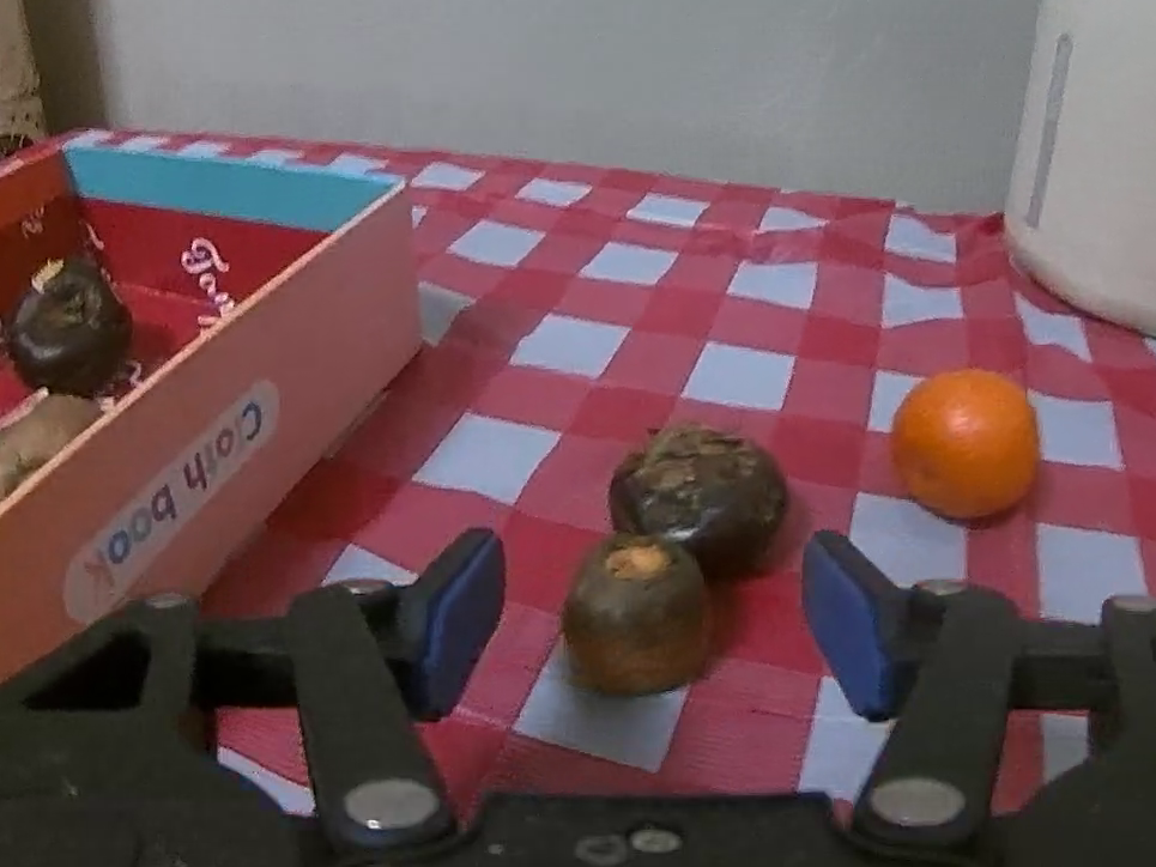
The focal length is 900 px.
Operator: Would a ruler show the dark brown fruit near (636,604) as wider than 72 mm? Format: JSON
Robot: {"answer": false}
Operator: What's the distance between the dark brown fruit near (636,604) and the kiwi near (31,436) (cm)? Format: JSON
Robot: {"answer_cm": 12.6}
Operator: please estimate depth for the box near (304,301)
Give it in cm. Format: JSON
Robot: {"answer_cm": 20.9}
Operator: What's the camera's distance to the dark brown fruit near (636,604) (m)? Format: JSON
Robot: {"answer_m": 0.165}
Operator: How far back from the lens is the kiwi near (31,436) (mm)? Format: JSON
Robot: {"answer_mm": 146}
